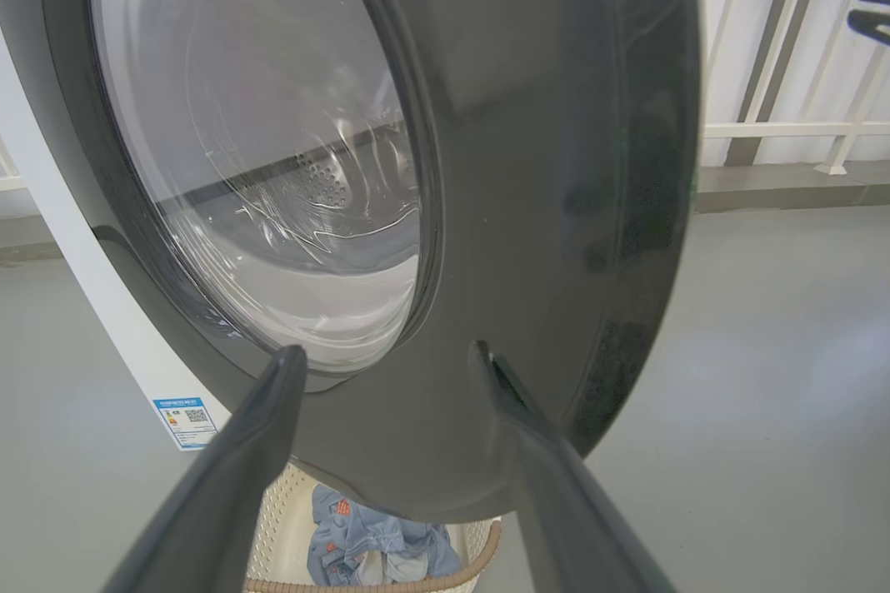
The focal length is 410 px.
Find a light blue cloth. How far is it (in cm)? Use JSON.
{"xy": [364, 531], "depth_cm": 40.5}
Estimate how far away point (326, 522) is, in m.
0.430
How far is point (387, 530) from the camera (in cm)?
40.4
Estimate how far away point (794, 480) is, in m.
0.518
